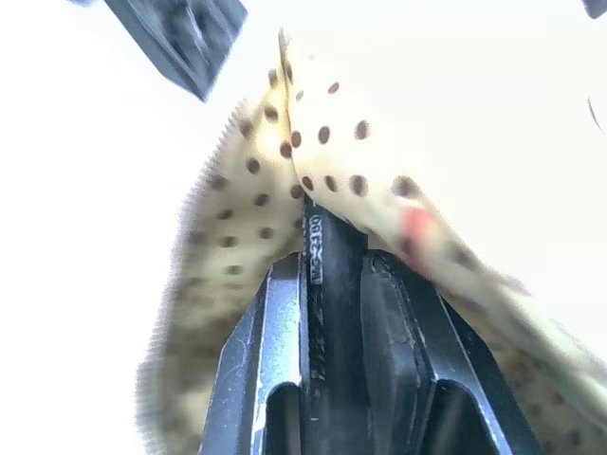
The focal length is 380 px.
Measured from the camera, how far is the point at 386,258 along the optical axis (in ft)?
0.27

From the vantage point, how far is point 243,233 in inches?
3.80

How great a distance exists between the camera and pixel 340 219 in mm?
84

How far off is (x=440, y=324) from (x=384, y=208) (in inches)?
1.03

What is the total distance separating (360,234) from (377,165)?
16 mm

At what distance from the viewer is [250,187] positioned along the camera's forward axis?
0.09 meters

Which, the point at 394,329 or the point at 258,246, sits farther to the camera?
the point at 258,246

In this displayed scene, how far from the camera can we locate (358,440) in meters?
0.07

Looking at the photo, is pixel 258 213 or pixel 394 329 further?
pixel 258 213

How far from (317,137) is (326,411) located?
0.06 meters

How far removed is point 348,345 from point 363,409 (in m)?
0.01

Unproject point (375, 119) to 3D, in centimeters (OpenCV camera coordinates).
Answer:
(1.6, -2.2, 7.7)

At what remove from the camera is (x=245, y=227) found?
0.10 m

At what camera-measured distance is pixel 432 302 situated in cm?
6.8

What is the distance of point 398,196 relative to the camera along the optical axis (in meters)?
0.07

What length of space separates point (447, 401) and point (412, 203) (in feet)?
0.12

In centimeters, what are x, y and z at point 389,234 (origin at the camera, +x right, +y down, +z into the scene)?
(2.0, 0.1, 8.1)

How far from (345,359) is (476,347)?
27 mm

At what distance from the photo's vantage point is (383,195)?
0.254 ft

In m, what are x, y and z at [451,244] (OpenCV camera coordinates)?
(0.029, 0.003, 0.071)
